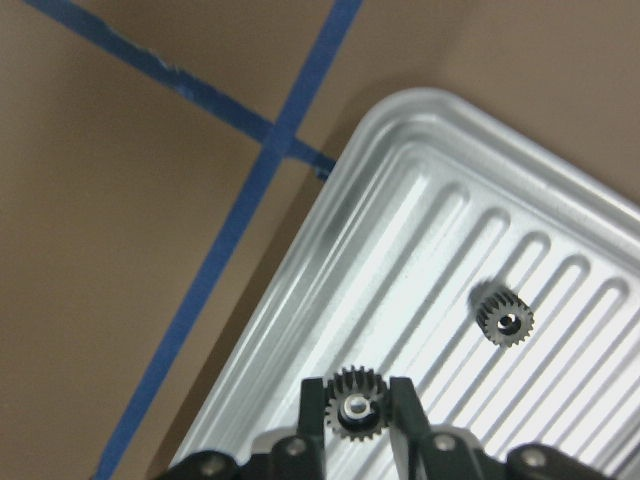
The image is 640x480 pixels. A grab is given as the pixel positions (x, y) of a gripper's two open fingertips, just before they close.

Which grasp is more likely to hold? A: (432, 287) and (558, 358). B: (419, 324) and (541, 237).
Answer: A

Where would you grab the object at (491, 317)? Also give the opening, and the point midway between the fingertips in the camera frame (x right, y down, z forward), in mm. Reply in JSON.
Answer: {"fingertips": [[459, 343], [546, 285]], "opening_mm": 44, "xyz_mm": [78, 33, 202]}

